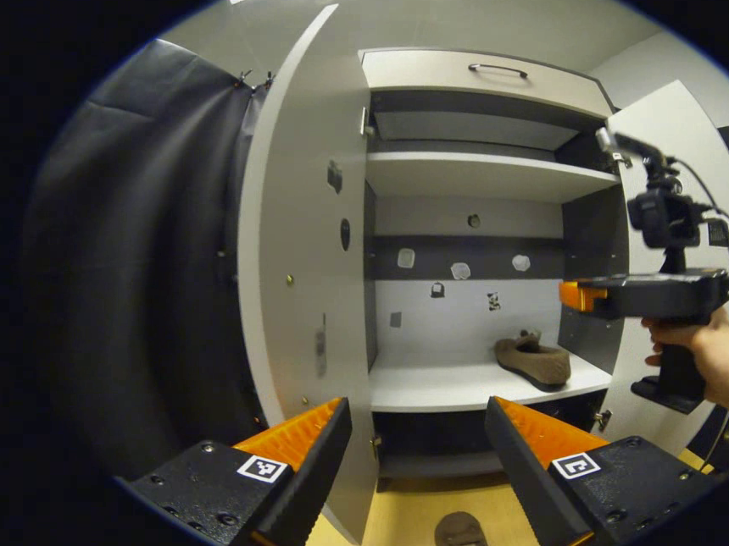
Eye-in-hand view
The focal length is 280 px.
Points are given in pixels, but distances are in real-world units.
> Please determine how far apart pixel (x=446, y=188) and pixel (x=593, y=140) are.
0.387 m
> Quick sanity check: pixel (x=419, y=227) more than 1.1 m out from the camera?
No
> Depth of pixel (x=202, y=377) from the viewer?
0.589 m
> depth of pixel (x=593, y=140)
0.368 m
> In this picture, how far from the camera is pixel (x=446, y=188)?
0.551 m
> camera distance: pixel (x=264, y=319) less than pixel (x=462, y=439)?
Yes
